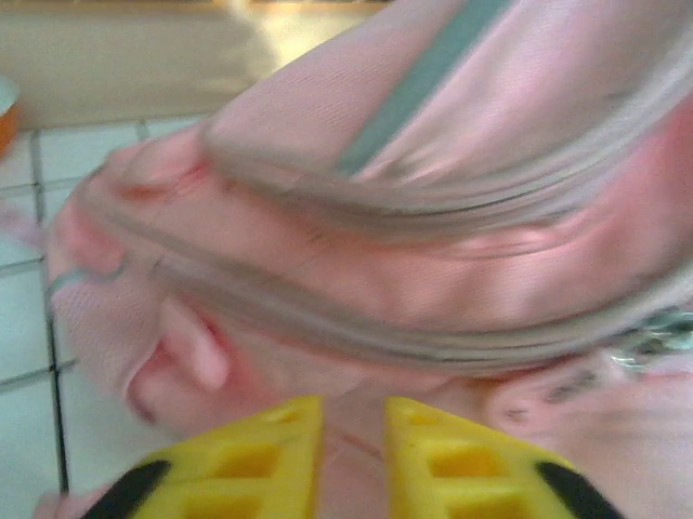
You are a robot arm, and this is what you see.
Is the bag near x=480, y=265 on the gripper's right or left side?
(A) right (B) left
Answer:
(A) right
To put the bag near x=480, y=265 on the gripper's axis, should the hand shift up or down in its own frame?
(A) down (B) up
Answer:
(B) up
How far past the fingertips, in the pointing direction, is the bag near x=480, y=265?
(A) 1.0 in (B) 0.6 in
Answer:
(A) 1.0 in
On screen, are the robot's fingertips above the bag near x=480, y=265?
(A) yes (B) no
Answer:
(B) no
